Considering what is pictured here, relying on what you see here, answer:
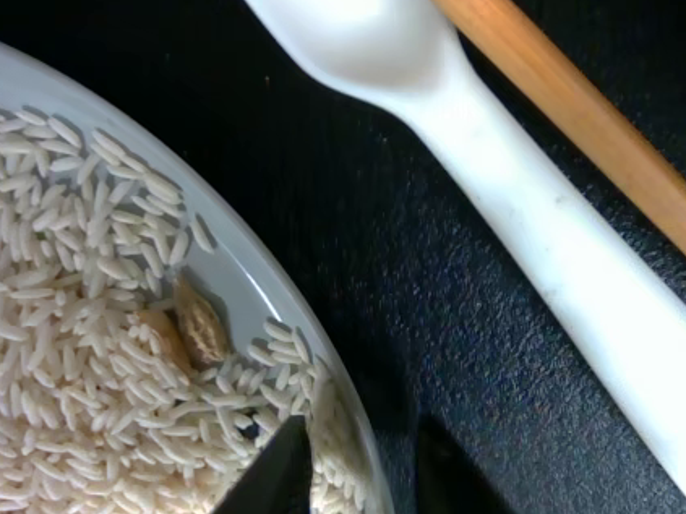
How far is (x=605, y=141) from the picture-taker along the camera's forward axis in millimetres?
79

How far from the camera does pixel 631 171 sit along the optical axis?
80mm

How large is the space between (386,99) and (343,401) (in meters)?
0.053

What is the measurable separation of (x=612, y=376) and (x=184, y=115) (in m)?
0.087

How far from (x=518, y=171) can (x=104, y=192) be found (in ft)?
0.233

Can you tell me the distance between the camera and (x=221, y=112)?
94 millimetres

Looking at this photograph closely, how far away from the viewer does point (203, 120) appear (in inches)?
3.72

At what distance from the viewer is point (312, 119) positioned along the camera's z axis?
0.299 feet

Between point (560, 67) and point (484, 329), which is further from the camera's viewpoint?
point (484, 329)

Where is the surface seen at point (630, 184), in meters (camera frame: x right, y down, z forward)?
(0.045, -0.011, 0.080)

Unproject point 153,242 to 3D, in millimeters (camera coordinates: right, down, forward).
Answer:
(-34, -3, 96)

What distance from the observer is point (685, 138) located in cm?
8.2

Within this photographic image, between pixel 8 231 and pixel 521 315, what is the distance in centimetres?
9.3

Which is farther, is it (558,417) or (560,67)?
(558,417)

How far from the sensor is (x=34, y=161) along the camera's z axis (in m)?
0.096

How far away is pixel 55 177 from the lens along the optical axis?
0.315ft

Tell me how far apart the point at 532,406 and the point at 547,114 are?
0.054 metres

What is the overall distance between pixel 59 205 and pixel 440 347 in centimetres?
7.3

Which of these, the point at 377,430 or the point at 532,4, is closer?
the point at 532,4

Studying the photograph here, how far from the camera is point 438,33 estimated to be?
77 millimetres

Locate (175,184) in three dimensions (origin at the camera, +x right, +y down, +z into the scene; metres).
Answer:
(-0.029, -0.013, 0.093)
